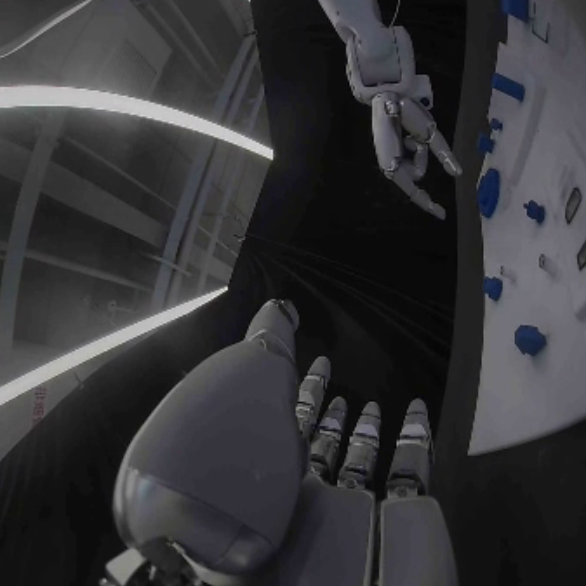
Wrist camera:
- sensor-to-spot at pixel <437, 362> distance: 31.6 inches
- sensor-to-spot at pixel <334, 239> distance: 47.8 inches
- sensor-to-spot at pixel <364, 256> distance: 44.6 inches
- sensor-to-spot at pixel <430, 319> distance: 35.8 inches
- sensor-to-spot at pixel <120, 207> distance: 62.5 inches
